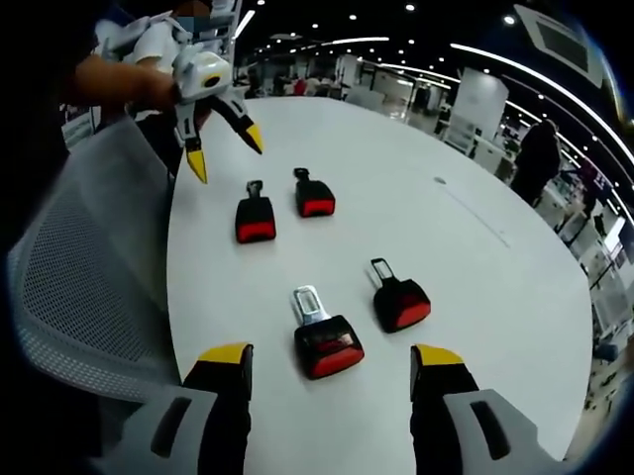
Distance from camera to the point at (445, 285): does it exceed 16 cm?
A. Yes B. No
A. Yes
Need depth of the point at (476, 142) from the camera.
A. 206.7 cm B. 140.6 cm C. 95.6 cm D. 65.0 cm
A. 206.7 cm
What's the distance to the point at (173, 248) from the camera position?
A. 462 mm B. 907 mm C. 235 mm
C. 235 mm
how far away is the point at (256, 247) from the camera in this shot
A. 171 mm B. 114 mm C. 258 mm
C. 258 mm
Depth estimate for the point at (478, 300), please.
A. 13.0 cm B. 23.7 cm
B. 23.7 cm
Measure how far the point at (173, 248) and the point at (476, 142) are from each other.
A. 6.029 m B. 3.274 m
B. 3.274 m
